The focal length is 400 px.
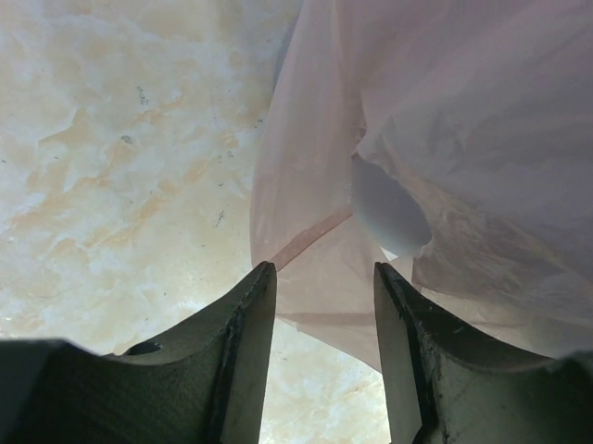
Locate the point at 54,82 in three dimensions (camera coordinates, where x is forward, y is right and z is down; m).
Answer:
(0.217, -0.127, -0.073)

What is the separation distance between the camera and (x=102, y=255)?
0.237 m

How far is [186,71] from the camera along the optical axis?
0.776ft

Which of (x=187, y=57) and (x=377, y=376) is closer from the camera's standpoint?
(x=187, y=57)

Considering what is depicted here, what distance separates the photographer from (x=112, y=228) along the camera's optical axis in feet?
0.776

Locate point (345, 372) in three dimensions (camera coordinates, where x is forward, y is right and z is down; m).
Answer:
(0.301, 0.037, 0.114)

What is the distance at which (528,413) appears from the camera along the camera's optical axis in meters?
0.041

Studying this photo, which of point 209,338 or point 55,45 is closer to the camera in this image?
point 209,338

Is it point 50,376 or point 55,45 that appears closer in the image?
point 50,376

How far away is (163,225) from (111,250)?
0.104ft

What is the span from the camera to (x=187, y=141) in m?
0.242

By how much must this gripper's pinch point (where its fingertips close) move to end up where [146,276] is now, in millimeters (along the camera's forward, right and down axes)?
(97, -100, 13)

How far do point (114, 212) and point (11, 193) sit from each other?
0.162 feet

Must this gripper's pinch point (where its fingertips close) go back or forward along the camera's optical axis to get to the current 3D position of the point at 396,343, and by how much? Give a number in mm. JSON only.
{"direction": "back", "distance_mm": 47}

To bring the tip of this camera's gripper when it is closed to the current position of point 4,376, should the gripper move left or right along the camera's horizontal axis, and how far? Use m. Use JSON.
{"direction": "left", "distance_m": 0.034}

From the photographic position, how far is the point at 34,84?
0.215 meters

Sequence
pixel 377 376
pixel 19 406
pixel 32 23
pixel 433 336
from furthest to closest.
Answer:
pixel 377 376 → pixel 32 23 → pixel 433 336 → pixel 19 406

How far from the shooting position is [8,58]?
0.688 feet

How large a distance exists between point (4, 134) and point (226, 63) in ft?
0.401

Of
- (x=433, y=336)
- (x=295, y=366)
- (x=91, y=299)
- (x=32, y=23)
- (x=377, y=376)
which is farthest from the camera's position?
(x=377, y=376)

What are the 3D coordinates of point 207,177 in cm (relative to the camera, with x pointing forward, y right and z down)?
(24.9, -5.4, -2.7)

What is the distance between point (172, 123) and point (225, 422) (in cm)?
19.6

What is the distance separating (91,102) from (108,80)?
0.051 feet

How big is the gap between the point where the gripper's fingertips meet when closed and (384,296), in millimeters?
32

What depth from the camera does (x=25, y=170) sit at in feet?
0.719

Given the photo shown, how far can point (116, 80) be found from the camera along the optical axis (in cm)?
22.6

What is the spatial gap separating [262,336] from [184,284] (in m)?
0.146
